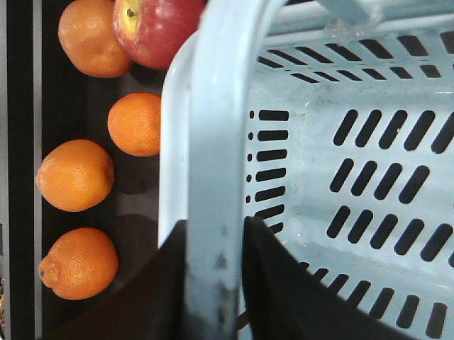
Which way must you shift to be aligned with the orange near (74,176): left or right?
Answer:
left
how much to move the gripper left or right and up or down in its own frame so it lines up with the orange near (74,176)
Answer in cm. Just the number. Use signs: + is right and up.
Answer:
-17.0, -11.0
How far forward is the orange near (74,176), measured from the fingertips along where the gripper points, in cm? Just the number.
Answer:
28.9
